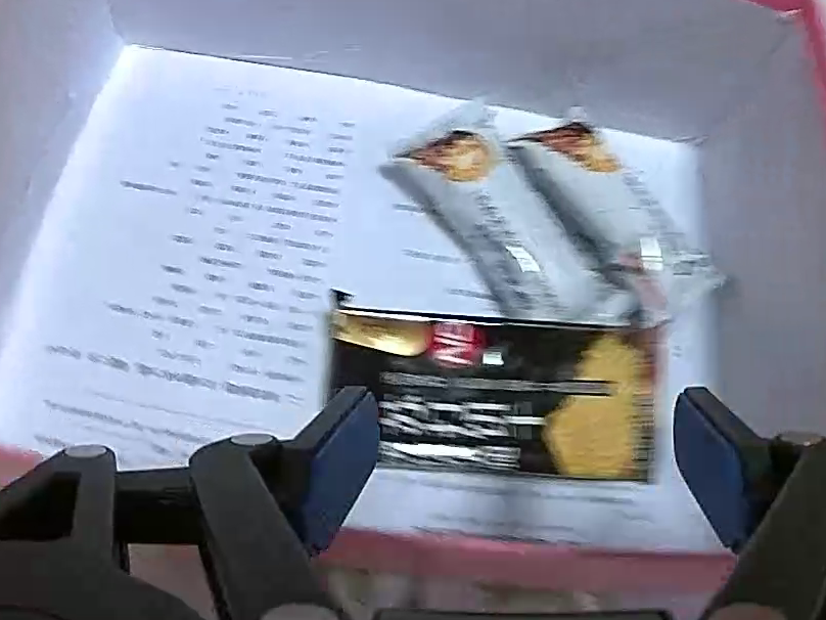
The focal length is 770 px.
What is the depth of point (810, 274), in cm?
24.8
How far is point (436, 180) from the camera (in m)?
0.293
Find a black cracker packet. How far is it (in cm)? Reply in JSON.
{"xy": [470, 394], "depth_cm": 26.7}
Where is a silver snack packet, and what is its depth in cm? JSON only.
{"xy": [454, 167], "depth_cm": 29.2}
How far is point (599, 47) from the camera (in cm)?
30.0
